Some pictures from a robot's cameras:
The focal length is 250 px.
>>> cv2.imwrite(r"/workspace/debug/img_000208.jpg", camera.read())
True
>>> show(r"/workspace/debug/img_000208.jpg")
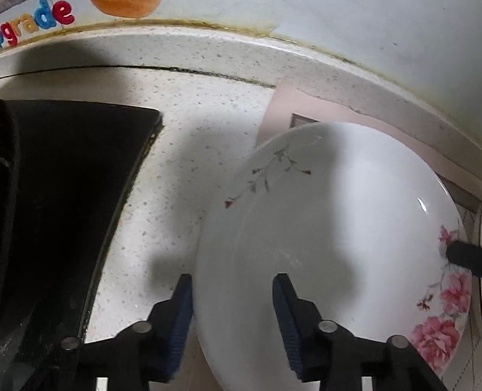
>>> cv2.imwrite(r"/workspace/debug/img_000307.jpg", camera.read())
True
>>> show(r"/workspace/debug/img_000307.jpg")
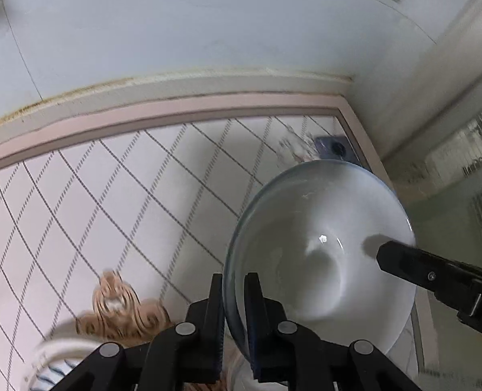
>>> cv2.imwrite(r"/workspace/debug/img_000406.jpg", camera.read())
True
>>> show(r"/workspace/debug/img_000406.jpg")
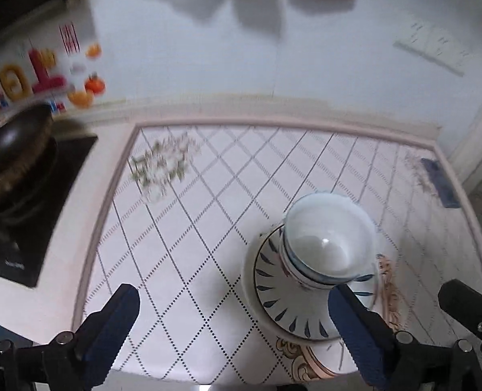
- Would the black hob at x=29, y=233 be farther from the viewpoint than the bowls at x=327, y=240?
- yes
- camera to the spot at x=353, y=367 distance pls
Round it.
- 0.26m
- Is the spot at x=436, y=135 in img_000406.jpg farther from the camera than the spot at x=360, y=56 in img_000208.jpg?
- yes
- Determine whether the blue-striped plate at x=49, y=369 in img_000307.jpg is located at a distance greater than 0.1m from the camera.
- yes
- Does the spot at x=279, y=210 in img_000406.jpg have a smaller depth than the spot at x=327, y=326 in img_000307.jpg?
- no
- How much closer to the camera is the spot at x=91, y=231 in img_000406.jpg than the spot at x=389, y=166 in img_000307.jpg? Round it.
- 0.08m
